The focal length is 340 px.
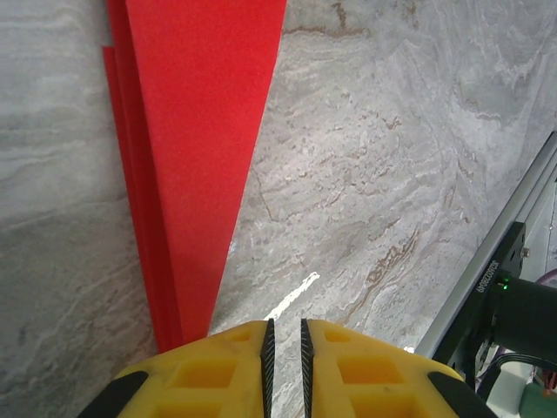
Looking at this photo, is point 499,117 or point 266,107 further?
point 499,117

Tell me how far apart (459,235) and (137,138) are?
9.10 inches

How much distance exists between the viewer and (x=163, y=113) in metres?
0.068

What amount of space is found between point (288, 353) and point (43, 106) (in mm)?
107

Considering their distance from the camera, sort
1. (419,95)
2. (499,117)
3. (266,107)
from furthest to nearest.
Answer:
(499,117) > (419,95) > (266,107)

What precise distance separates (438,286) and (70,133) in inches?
8.95

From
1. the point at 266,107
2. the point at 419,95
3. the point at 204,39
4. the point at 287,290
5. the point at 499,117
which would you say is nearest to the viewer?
the point at 204,39

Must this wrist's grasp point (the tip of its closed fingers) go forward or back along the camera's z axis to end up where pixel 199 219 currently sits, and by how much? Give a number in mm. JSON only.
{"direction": "back", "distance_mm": 17}

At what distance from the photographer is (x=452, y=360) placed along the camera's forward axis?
25.4cm

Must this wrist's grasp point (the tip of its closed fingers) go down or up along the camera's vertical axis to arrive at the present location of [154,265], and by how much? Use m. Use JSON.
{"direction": "up", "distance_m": 0.022}

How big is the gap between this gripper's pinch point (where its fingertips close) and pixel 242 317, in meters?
0.020

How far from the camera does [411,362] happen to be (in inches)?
2.56

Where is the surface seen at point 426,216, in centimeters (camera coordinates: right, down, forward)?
(8.2, 0.4, 19.3)

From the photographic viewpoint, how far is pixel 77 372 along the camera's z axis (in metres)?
0.075

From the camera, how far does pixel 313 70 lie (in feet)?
0.361

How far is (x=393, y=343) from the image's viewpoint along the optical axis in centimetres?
19.2

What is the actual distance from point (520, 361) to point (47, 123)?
349 millimetres

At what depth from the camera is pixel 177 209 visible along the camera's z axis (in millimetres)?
72

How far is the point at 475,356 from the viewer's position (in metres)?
0.277

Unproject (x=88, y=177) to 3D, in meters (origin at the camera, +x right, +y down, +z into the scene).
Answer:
(-0.040, -0.007, 0.070)

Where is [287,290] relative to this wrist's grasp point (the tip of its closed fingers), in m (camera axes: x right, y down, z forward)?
(0.000, -0.007, 0.027)

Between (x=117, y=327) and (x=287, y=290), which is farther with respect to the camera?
(x=287, y=290)

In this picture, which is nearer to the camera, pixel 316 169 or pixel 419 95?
pixel 316 169

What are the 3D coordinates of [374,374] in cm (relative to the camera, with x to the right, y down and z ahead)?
(1.9, 3.4, 7.0)

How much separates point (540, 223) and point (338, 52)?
1.549 ft

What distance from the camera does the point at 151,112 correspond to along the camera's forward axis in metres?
0.068

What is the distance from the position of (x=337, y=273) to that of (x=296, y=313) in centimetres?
2.5
